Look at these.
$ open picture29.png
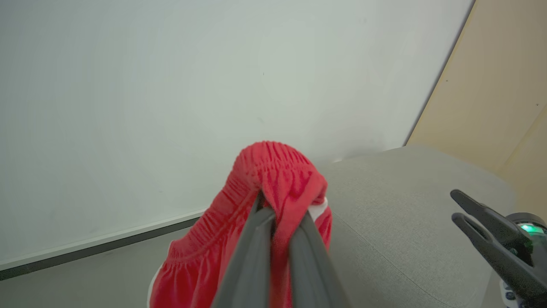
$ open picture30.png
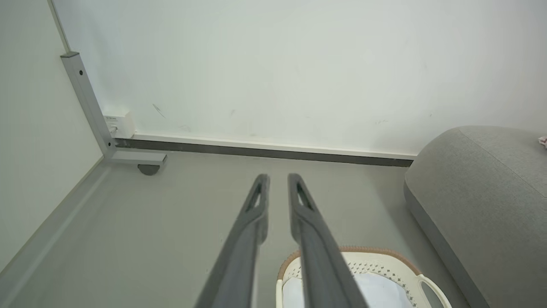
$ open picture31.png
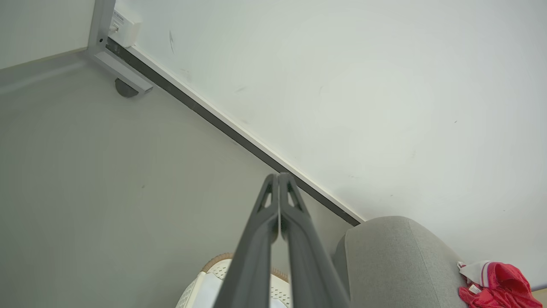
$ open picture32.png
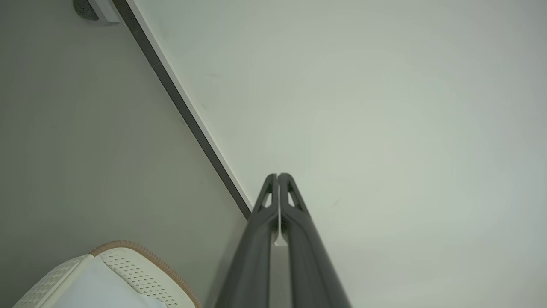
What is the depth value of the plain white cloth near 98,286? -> 35.5 centimetres
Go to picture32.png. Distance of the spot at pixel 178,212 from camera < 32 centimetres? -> No
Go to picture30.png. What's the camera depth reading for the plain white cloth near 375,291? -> 44.1 centimetres
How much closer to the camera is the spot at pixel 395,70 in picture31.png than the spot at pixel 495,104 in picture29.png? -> 52.9 centimetres
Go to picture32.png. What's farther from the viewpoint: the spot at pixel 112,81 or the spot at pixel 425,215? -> The spot at pixel 425,215
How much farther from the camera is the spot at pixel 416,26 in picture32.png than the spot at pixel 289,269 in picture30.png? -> 13.8 centimetres
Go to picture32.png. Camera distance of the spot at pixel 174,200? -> 64.2 centimetres
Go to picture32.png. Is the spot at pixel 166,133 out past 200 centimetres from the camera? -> No
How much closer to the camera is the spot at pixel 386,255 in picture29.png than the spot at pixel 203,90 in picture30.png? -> 23.5 centimetres
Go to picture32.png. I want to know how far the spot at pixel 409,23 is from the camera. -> 53.9 centimetres
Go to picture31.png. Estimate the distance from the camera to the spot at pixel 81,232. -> 38.9 centimetres
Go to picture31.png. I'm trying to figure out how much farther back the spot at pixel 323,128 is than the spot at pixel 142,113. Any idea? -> 11.9 centimetres
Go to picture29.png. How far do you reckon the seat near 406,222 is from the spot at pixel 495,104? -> 123.2 centimetres
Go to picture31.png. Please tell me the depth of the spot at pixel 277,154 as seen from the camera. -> 86.4 centimetres
